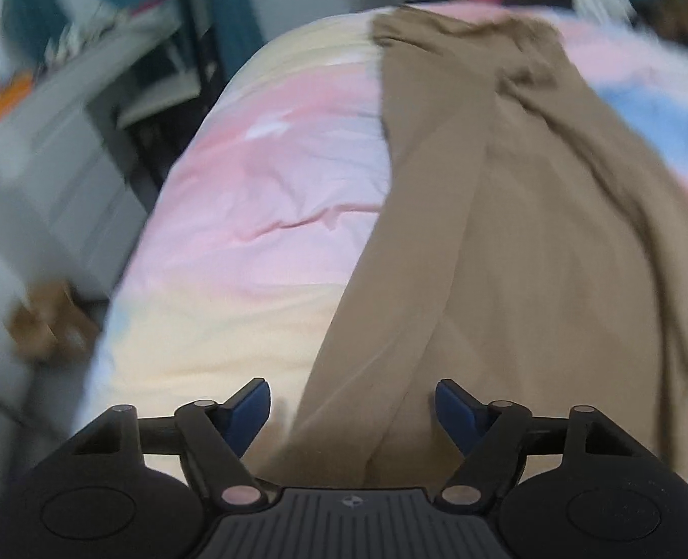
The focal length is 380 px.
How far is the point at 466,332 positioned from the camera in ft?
0.664

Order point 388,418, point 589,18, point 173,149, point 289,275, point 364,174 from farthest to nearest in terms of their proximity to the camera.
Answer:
point 173,149 → point 589,18 → point 364,174 → point 289,275 → point 388,418

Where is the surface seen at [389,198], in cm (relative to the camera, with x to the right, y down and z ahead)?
(3.3, -5.9, 27.0)

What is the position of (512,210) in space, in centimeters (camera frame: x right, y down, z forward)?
(12.1, -5.1, 25.0)

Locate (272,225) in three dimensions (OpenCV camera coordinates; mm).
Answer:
(-54, -42, 283)

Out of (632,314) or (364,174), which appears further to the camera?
(364,174)

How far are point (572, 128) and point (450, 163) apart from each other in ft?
0.481

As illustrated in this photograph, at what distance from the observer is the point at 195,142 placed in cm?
42.1

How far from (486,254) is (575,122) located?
0.700ft

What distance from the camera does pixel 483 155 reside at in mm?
285

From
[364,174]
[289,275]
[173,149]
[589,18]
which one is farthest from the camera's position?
[173,149]

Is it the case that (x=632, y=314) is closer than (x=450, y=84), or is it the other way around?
(x=632, y=314)

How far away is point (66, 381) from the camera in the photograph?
92.5 cm

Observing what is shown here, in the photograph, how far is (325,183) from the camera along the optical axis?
298 mm

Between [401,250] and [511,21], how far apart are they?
424 mm

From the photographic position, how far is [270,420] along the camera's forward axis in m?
0.194

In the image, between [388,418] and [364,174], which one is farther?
[364,174]

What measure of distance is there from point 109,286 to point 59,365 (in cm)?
35.0

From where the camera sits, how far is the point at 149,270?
0.288m

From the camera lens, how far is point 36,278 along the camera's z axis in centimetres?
92.7

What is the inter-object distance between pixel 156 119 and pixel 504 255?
1435 millimetres

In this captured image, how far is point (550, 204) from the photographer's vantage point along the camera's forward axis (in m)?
0.248

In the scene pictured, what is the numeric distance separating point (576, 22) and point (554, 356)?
2.312 ft
